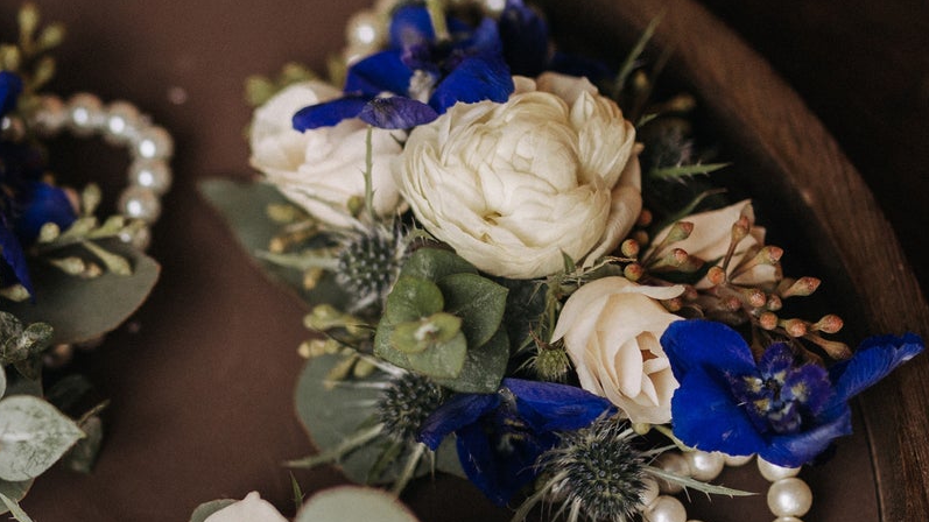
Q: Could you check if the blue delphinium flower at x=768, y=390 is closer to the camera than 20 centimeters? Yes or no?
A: no
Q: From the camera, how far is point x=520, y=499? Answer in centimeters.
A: 44.6
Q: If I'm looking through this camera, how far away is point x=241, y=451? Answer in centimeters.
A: 46.5
